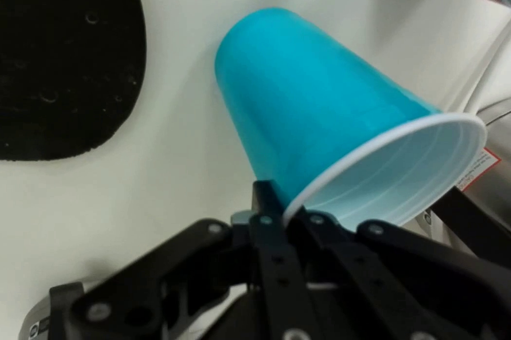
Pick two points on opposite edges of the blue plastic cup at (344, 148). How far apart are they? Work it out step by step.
True span ~ 13.4 cm
Edge pixels: (216, 75), (435, 200)
Span in the image = sqrt((435 - 216)**2 + (200 - 75)**2) = 252 px
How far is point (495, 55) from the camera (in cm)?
25.7
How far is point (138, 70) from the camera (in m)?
0.208
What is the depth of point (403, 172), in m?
0.180
